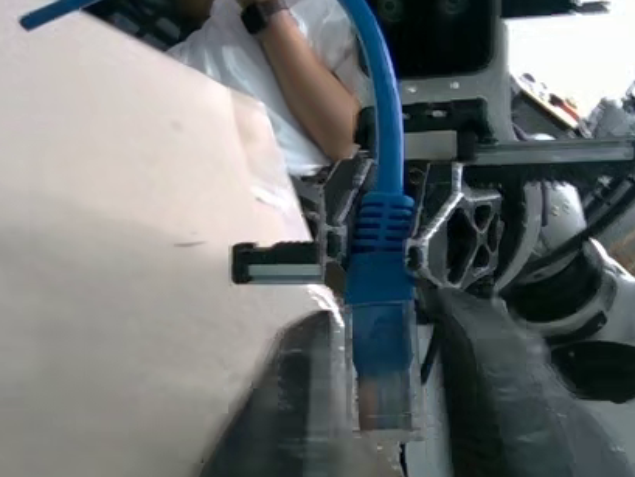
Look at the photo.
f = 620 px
d(the surface at [84, 333], the surface at [455, 215]) (cm):
18.4
depth at the surface at [84, 333] (cm):
25.9
distance from camera to the surface at [520, 375] (cm):
6.9
more distant: the surface at [399, 277] or the surface at [81, 226]:
surface at [81, 226]
the surface at [346, 317] camera distance (cm):
10.3
farther from lens, the surface at [455, 215] or the surface at [73, 395]:
surface at [73, 395]
